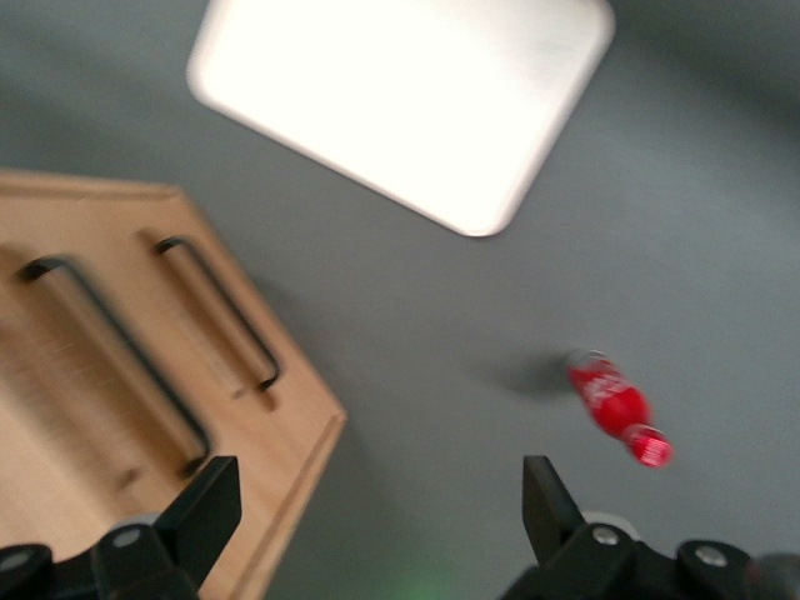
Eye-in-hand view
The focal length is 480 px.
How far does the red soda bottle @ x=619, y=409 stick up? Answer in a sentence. It's 18.8 cm tall.
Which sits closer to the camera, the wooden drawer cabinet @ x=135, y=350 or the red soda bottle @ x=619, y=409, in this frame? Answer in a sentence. The wooden drawer cabinet is closer.
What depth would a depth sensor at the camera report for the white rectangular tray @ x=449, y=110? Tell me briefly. 52.4 cm or so.
